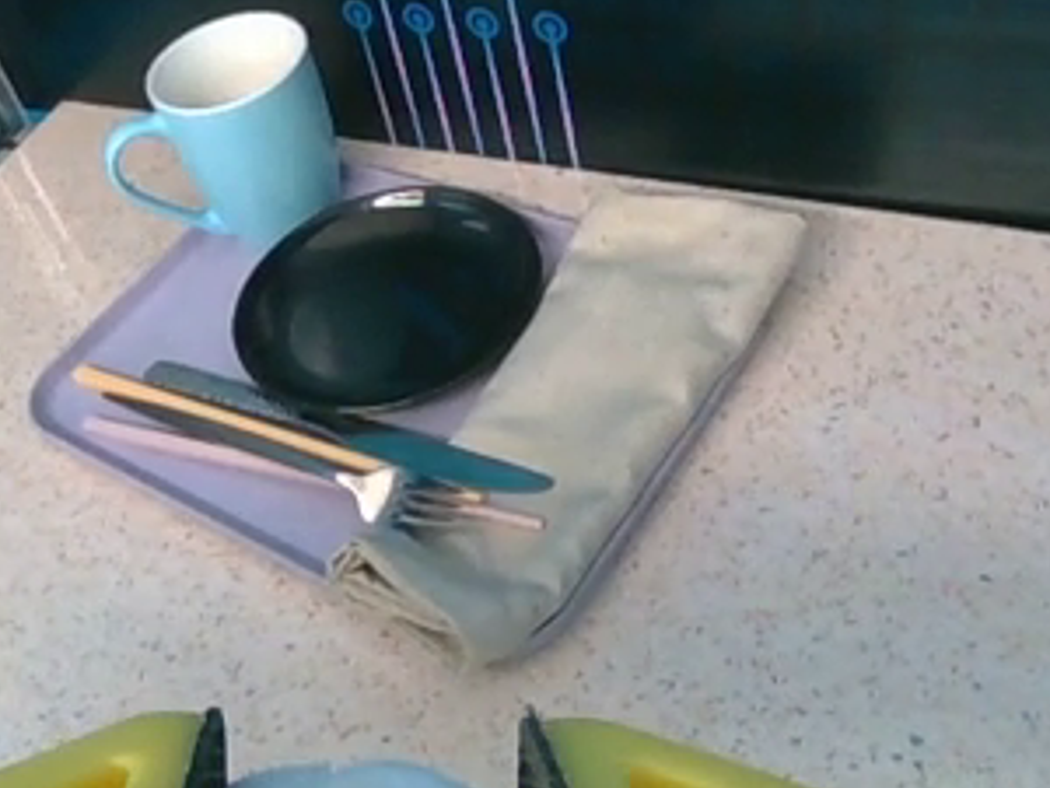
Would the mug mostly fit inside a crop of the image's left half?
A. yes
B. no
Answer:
A
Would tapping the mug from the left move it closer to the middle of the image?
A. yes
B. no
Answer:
A
